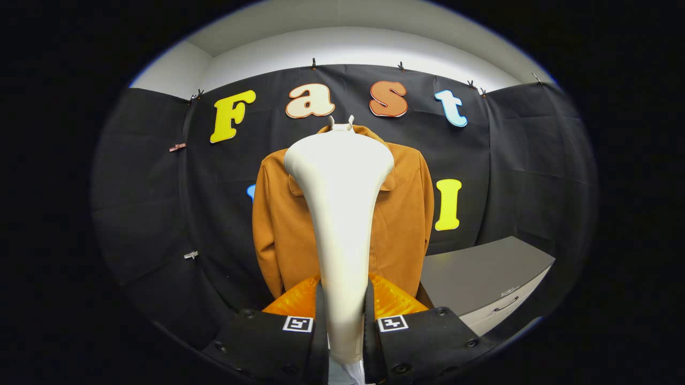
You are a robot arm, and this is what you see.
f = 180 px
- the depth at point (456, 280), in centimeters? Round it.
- 34 centimeters
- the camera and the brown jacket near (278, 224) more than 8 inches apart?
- Yes
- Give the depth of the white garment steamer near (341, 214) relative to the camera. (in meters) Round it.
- 0.11 meters
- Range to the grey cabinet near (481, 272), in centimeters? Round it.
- 34 centimeters
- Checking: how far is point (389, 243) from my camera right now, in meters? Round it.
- 0.37 meters
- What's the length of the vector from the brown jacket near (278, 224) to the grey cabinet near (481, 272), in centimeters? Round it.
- 56 centimeters
